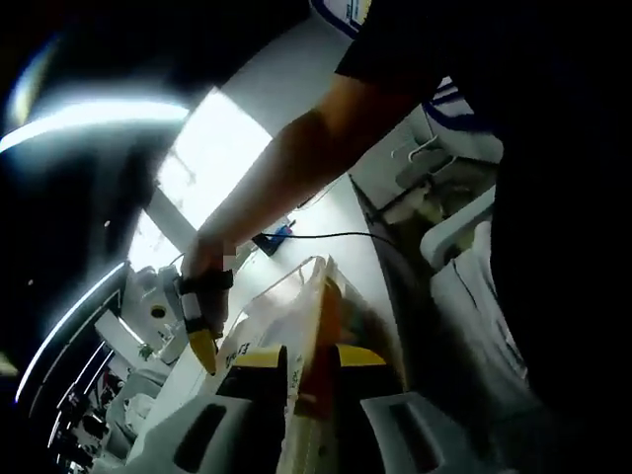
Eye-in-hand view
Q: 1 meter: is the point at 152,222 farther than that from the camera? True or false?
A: true
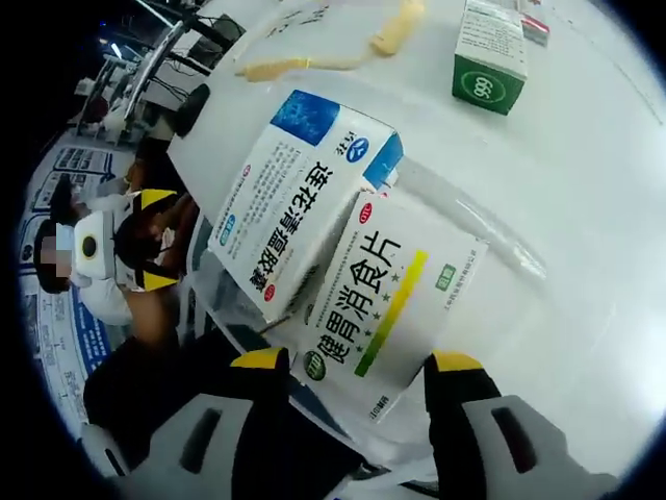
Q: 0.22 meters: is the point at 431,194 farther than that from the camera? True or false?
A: false
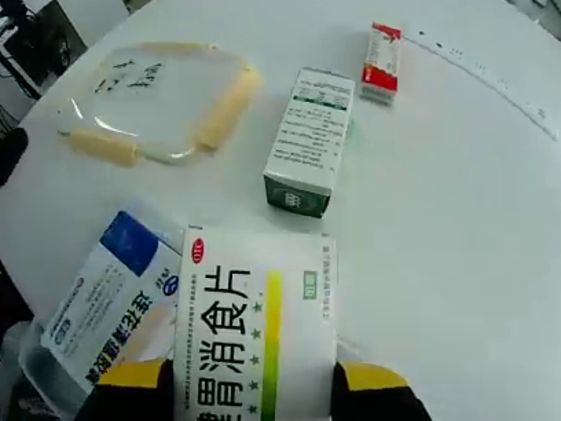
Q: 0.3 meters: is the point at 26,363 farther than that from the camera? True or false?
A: false
